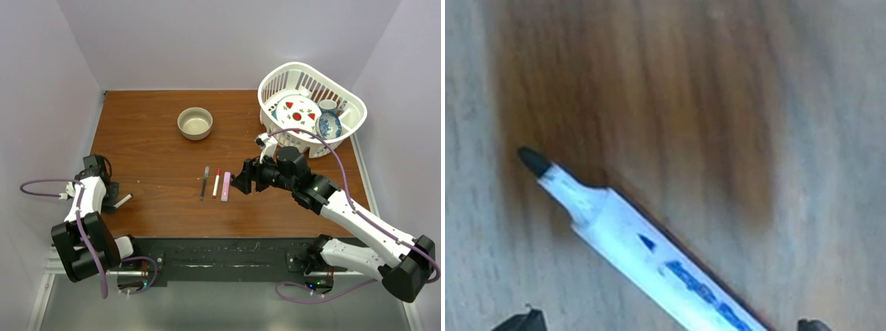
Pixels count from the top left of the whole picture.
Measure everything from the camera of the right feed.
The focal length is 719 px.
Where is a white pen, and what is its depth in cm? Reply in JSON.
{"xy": [675, 287], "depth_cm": 16.7}
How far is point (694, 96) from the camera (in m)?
0.157
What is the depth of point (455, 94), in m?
0.151
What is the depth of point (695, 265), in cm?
17.4
